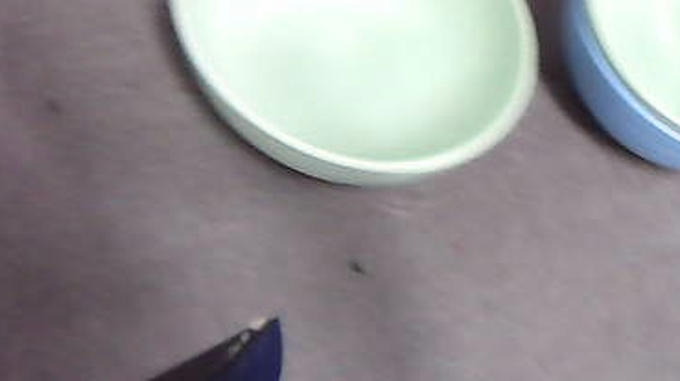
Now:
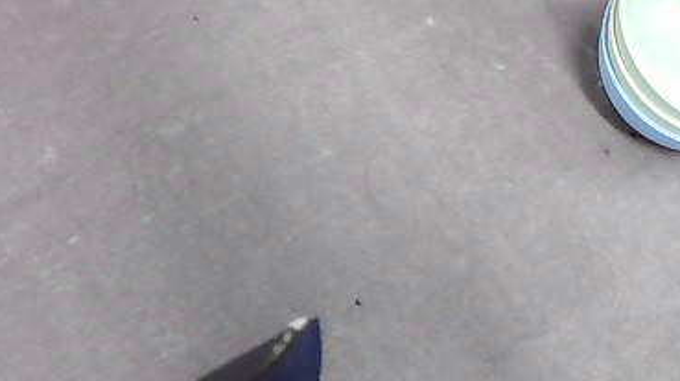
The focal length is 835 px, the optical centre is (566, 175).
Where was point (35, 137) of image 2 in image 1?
out of view
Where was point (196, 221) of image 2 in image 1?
out of view
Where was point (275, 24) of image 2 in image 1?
out of view
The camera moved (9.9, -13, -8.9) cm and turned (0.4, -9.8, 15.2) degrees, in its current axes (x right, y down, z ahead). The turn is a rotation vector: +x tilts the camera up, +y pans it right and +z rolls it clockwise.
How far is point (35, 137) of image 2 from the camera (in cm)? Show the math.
Match in image 1: out of view, so can't triangulate
Estimated depth ≈ 52.3 cm
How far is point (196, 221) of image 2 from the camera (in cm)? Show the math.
Match in image 1: out of view, so can't triangulate
Estimated depth ≈ 50.9 cm
